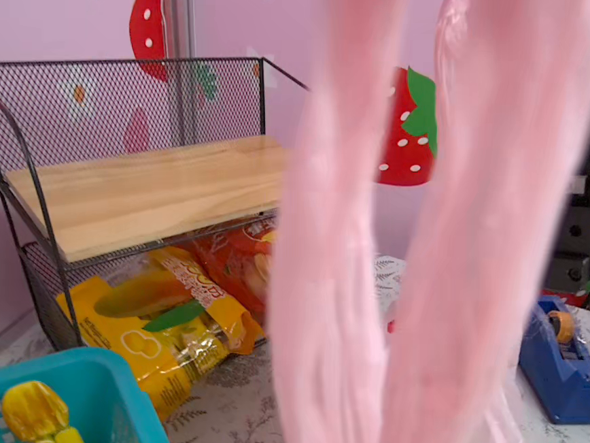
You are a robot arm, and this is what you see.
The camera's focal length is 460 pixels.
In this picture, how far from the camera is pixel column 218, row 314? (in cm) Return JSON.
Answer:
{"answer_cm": 44.0}
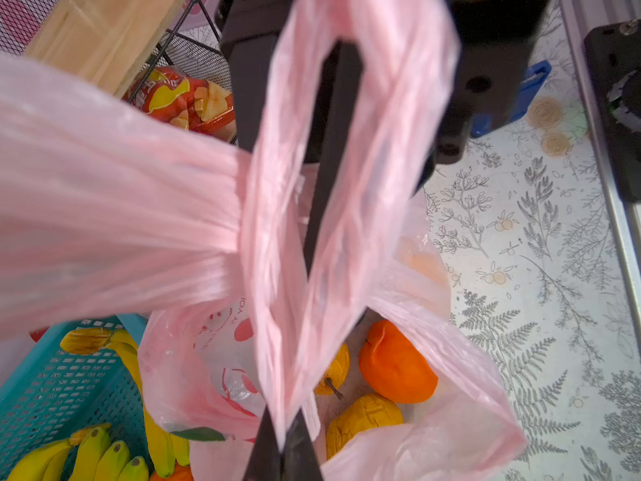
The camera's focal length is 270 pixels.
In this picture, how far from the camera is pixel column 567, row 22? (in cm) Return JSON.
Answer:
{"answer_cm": 38.6}
